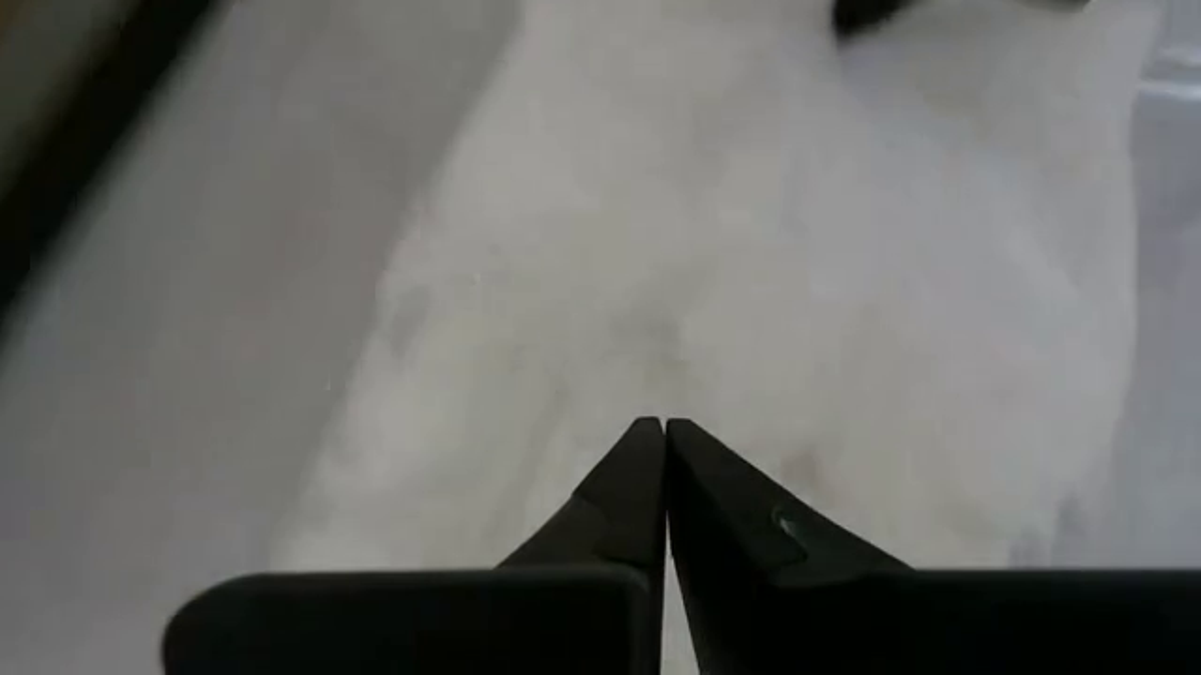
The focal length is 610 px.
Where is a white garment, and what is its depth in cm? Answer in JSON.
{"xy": [764, 233], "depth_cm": 23.8}
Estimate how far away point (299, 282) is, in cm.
23.4
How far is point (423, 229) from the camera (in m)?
0.240
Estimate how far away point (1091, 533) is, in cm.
20.4
